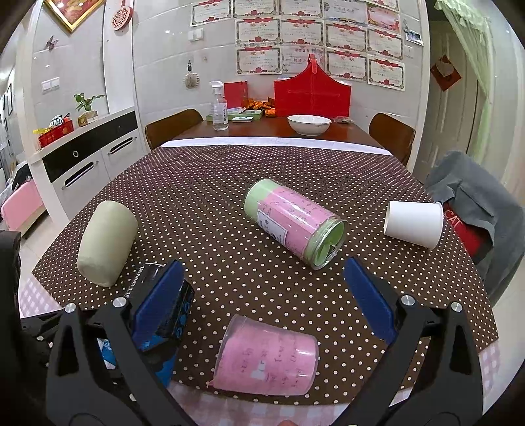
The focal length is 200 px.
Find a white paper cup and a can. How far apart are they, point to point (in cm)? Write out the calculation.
White paper cup: pixel (412, 222), depth ≈ 23.3 cm
Can: pixel (308, 229), depth ≈ 21.5 cm
Difference in the image plane ≈ 16.6 cm
Depth difference = 23.3 - 21.5 = 1.8 cm
Straight-line distance = √(difference in the image plane² + depth difference²) = √(16.6² + 1.8²) = 16.7 cm
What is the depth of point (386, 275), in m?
0.22
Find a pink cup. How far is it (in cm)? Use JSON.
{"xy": [261, 358], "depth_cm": 10.8}
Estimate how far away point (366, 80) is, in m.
1.00
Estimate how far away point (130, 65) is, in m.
1.04
